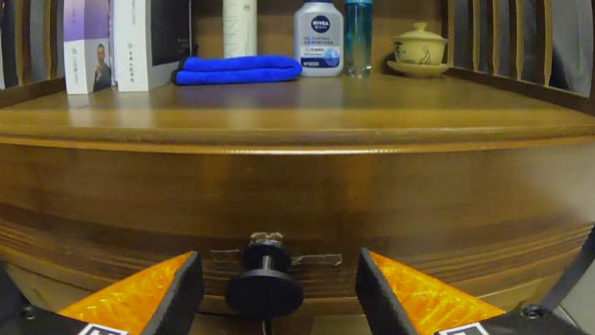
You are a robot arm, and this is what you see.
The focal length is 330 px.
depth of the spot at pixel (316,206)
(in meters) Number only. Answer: 0.167
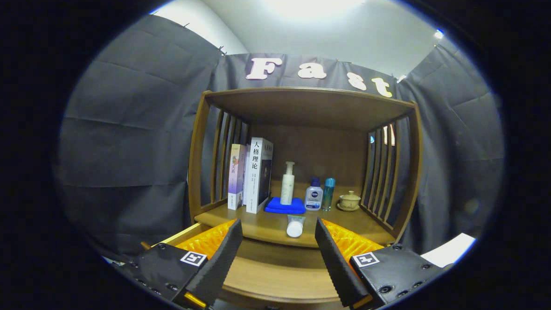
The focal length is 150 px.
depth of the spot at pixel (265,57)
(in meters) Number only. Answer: 1.052
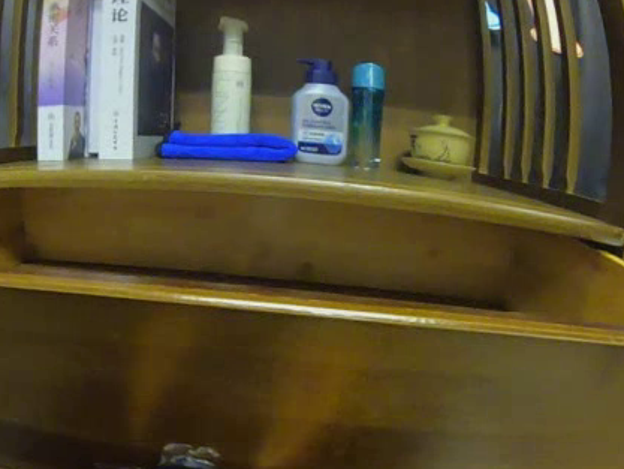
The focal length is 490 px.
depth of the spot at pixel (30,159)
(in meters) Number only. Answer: 0.452
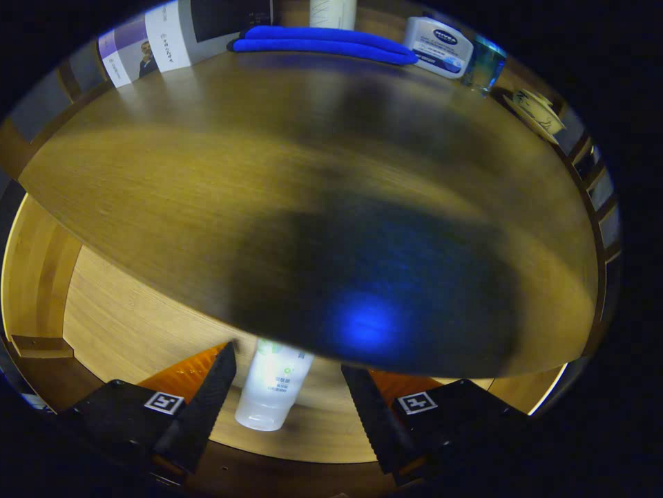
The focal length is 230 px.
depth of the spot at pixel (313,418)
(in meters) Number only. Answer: 0.132
